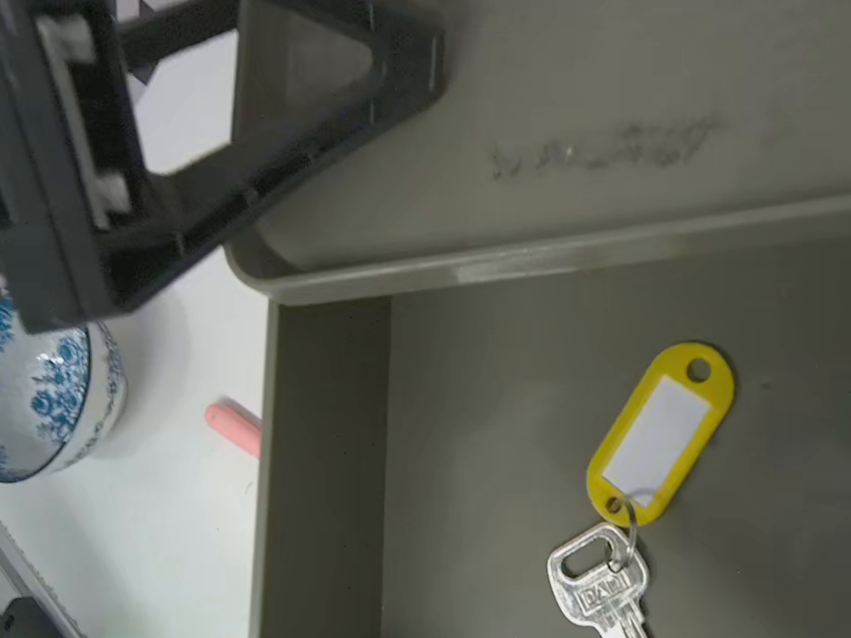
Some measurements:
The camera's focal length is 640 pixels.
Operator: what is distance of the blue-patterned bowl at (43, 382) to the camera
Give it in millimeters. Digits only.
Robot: 452
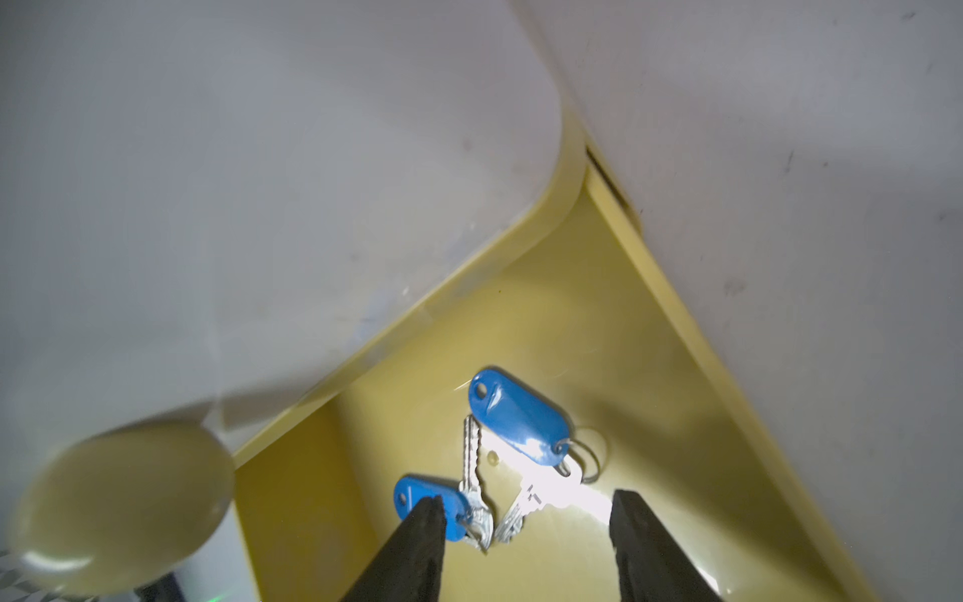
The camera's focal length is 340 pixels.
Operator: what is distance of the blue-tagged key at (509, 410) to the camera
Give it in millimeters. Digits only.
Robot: 140
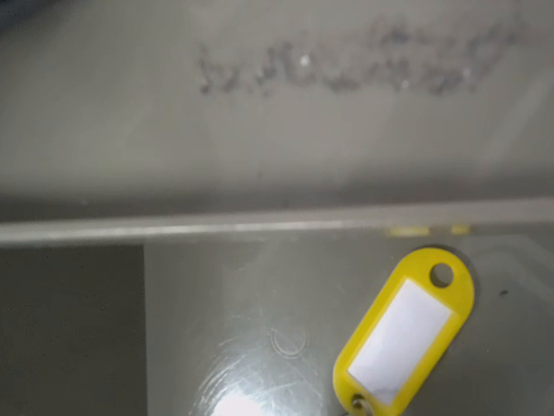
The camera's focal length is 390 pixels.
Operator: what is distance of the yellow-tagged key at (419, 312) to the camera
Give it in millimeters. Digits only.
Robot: 107
